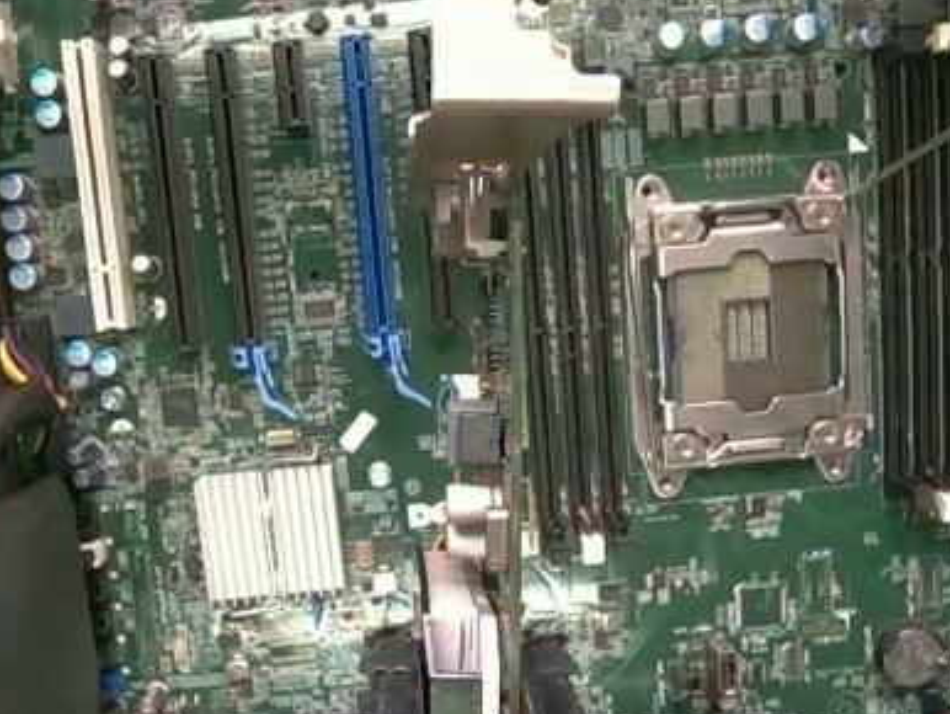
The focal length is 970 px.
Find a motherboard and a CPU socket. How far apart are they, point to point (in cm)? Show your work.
Motherboard: at (769, 373), depth ≈ 30.9 cm
CPU socket: at (746, 289), depth ≈ 30.6 cm
Gap in the image plane ≈ 2.8 cm
Depth gap = 30.9 − 30.6 = 0.3 cm
Total distance = √(gap in the image plane² + depth gap²) = √(2.8² + 0.3²) = 2.8 cm
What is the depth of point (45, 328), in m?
0.298
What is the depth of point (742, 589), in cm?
32.1
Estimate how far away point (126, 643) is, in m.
0.318
